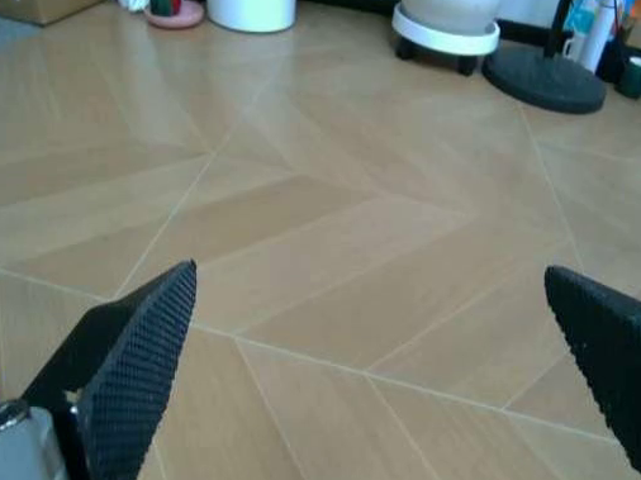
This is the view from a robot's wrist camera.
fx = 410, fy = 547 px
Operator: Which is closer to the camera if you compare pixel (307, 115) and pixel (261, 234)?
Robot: pixel (261, 234)
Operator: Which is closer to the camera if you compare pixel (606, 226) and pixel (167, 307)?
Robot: pixel (167, 307)
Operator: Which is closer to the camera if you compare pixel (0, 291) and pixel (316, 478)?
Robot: pixel (316, 478)
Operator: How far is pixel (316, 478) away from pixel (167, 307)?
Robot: 44.6 centimetres
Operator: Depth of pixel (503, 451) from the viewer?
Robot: 53.7 centimetres
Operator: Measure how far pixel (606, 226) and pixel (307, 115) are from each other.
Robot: 76.5 centimetres
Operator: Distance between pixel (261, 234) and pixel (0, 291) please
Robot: 42.2 centimetres
